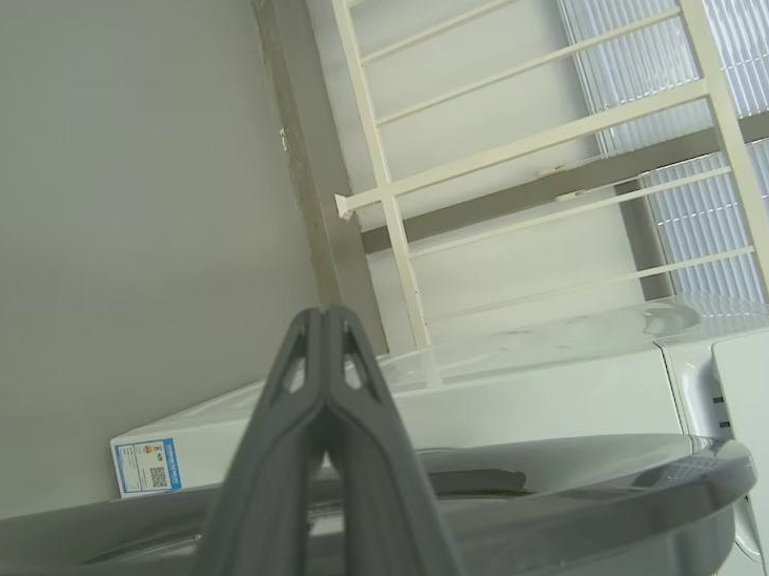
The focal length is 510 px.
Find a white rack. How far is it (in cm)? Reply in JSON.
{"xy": [711, 87], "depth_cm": 95.6}
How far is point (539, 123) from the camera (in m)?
1.150
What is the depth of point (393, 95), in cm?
125.6
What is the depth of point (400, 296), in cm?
134.4
